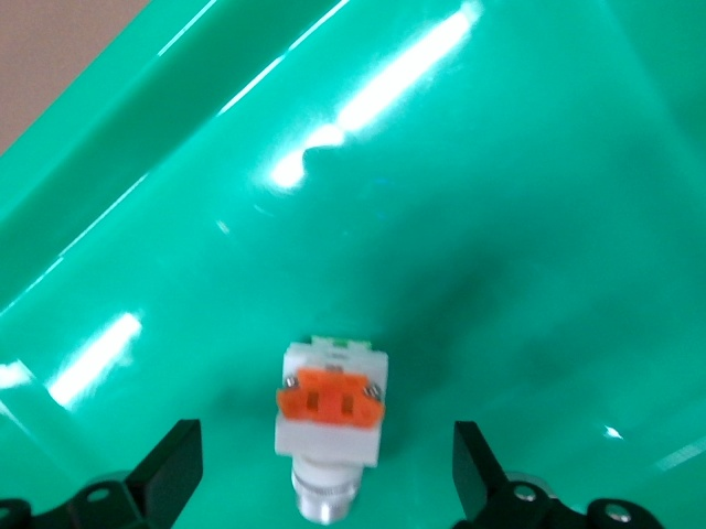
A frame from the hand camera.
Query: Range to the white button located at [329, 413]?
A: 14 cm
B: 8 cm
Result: A
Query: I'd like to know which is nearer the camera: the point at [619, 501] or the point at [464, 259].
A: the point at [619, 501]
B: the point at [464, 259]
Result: A
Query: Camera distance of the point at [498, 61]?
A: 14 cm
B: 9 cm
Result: A
